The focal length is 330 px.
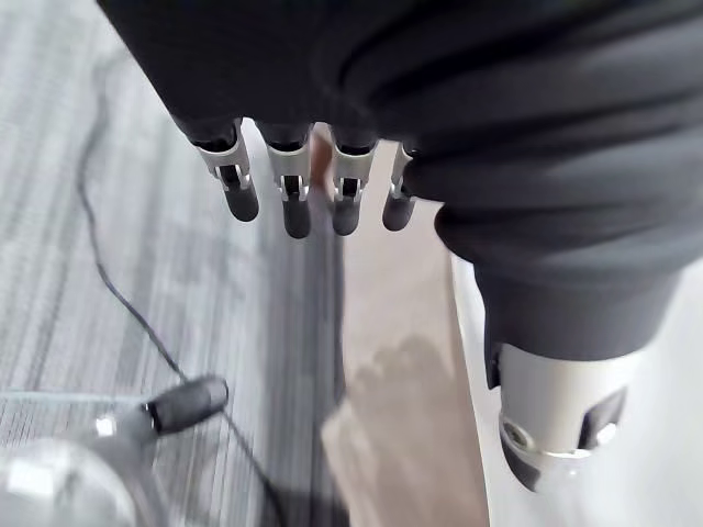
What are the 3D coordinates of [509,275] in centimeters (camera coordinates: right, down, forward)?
(2.8, 0.0, 6.1)

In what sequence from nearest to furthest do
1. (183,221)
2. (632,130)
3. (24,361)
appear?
(632,130) → (24,361) → (183,221)

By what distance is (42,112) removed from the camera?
2.072ft

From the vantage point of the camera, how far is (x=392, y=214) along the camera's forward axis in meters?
0.164

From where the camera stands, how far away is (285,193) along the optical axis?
15.7 cm

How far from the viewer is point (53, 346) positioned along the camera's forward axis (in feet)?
1.676

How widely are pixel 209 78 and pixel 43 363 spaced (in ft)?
2.122

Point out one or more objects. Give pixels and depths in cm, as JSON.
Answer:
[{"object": "grey plank floor", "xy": [142, 251], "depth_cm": 60.1}]

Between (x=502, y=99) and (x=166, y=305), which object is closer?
(x=502, y=99)

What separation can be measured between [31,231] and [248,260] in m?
0.353

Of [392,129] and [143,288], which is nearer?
[392,129]

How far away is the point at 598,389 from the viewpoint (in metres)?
0.062

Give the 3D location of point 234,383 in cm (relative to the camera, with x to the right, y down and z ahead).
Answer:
(-21.9, 19.1, 58.3)

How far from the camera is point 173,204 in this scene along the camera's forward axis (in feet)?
2.130

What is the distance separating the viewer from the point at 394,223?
16.9cm

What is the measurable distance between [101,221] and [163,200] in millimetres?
107

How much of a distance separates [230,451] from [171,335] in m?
0.219

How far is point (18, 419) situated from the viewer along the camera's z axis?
0.466 metres
